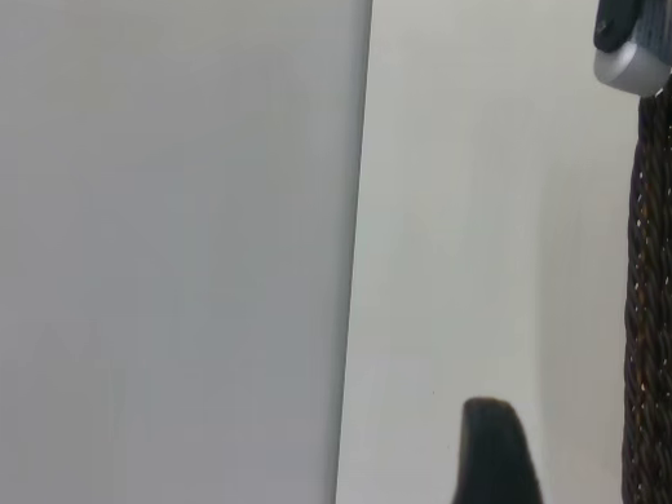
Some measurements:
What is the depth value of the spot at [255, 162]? 25.6 in or so.
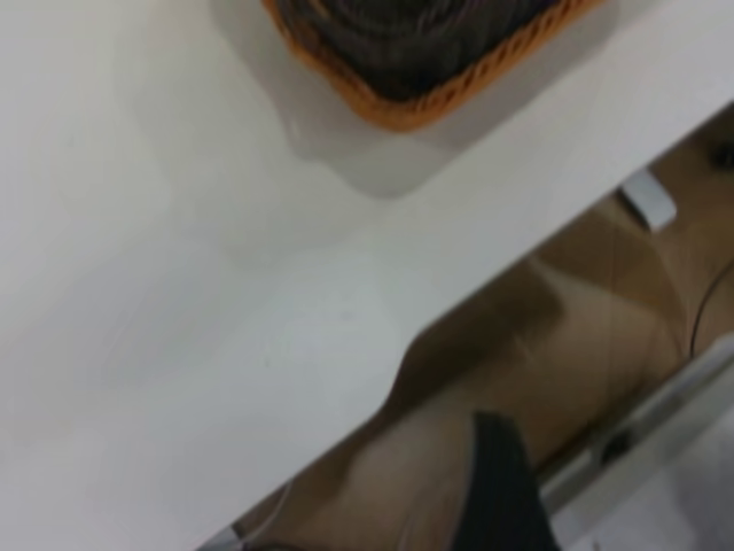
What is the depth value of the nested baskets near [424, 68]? 16.3 in or so.
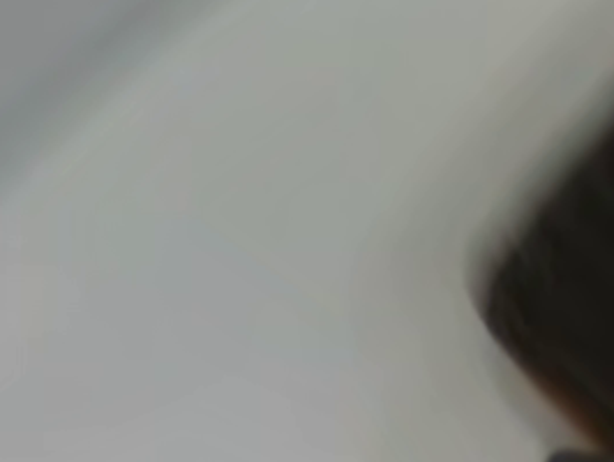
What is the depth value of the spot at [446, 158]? 28.9 in or so.
